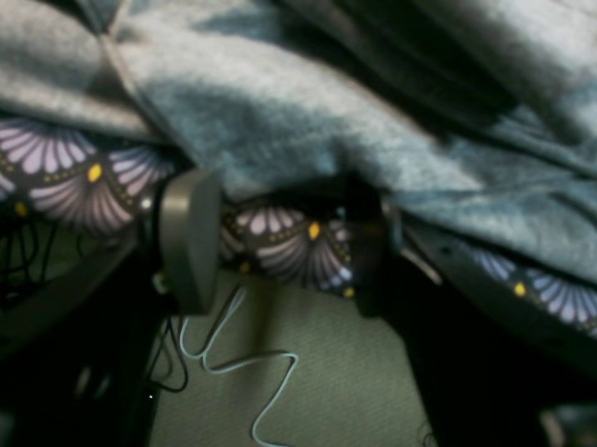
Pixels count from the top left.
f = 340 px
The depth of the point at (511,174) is 11.6 cm.
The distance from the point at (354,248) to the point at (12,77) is 12.4 cm.
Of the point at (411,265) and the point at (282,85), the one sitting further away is the point at (282,85).
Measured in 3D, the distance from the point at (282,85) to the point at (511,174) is 8.0 cm.
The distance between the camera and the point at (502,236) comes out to 11.8 cm.
